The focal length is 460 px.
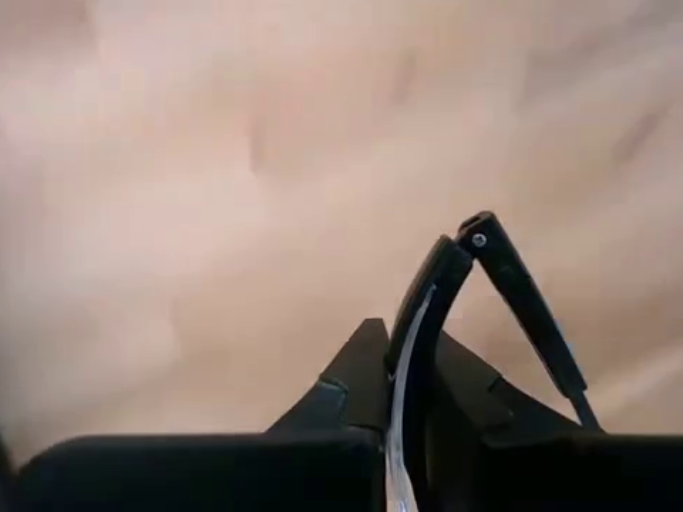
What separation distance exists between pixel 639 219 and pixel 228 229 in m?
0.22

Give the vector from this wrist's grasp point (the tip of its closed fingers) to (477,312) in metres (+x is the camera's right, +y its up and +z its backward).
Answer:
(0.058, -0.009, -0.127)

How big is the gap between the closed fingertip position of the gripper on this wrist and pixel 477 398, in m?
0.04

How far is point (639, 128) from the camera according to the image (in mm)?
251

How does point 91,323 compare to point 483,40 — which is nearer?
point 91,323

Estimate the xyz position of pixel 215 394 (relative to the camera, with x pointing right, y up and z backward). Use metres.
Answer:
(-0.061, -0.068, -0.226)

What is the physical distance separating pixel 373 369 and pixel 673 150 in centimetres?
26.2

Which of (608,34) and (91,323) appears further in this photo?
(608,34)

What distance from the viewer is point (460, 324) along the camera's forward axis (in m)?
0.24

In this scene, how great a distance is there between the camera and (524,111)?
0.813 feet

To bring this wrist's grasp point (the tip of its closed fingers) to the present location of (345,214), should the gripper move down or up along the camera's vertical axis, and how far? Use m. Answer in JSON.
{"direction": "up", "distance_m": 0.042}

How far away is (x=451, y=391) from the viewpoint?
0.225ft

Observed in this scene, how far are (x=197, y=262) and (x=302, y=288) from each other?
5.4 centimetres

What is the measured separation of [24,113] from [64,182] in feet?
0.14

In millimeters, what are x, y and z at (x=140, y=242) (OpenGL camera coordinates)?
(-100, 7, -230)

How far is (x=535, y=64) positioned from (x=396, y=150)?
0.09 m

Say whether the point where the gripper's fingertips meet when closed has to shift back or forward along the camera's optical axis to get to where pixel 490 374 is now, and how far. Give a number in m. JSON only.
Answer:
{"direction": "back", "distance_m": 0.035}

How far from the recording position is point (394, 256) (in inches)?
9.32

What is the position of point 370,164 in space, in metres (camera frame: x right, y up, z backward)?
(0.015, 0.048, -0.240)

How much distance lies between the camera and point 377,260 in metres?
0.24

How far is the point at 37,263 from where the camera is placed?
0.743 feet

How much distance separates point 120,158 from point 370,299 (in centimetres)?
14.4

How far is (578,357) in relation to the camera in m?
0.24

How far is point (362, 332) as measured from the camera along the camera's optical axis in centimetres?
9.5
